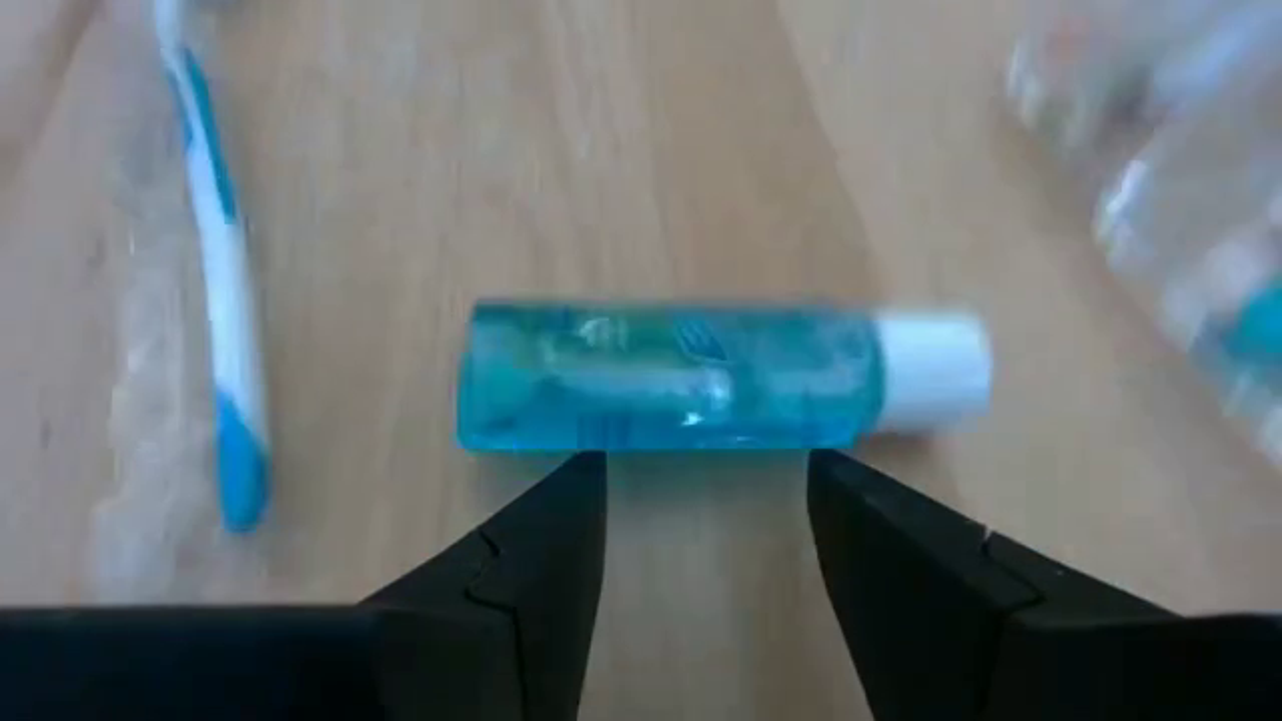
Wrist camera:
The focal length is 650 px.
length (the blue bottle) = 9.4 cm
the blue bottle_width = 2.6 cm
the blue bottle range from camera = 10.4 cm
